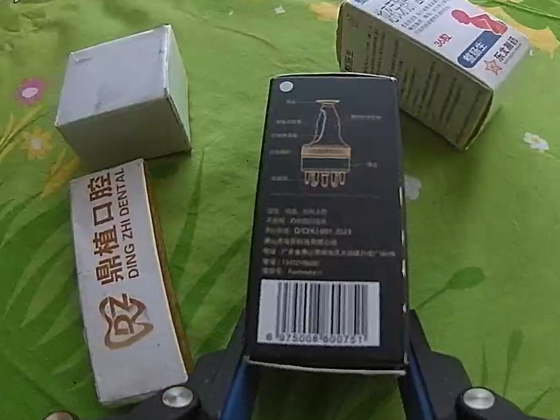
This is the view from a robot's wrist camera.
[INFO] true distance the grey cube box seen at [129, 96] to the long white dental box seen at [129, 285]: 6 cm
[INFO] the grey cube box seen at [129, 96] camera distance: 13 cm
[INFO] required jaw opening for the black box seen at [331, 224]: 4 cm
